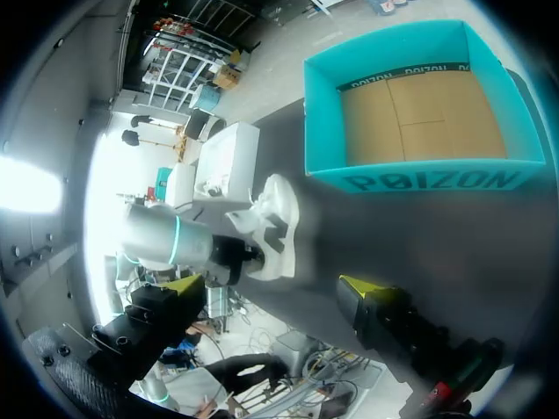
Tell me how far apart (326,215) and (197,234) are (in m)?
0.29

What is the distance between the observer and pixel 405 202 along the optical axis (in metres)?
0.30

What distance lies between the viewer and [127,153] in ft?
10.22

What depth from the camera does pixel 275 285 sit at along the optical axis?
21.05 inches

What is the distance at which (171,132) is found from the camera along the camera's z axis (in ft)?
12.77

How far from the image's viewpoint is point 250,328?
1.81 metres

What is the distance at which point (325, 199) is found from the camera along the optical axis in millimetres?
442

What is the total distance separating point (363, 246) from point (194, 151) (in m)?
4.10

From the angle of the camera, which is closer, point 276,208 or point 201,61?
point 276,208

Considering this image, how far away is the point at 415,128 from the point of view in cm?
28.0

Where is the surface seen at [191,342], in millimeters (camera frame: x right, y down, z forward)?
(-1285, 1962, 1990)

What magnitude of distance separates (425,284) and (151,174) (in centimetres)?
479.1

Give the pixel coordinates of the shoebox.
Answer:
(325, 113)

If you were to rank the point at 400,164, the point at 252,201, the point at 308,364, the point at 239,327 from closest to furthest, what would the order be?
the point at 400,164
the point at 252,201
the point at 308,364
the point at 239,327

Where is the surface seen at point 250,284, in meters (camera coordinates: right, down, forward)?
(-0.105, 0.269, 0.626)

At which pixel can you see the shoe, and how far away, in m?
(278, 219), 0.463 m

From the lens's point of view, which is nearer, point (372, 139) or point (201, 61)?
point (372, 139)

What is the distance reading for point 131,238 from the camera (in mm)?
242

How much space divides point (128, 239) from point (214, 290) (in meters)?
1.99
